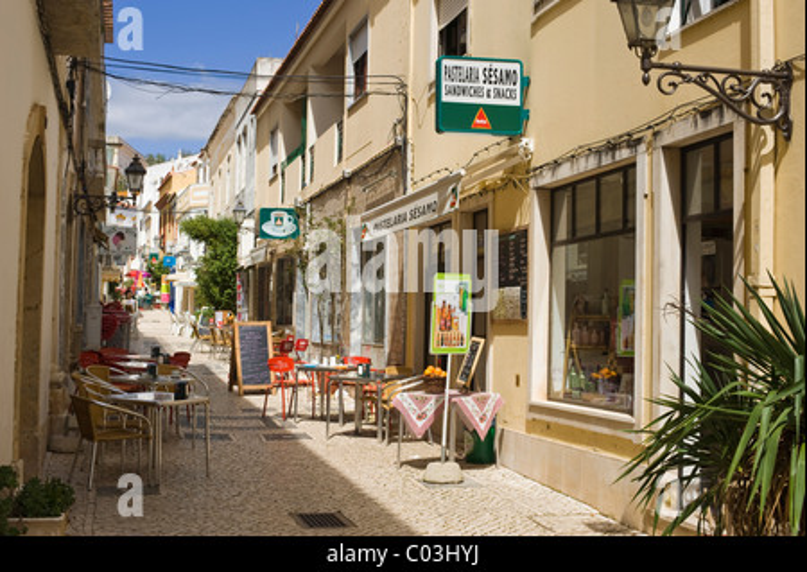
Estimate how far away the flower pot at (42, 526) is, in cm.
555.1
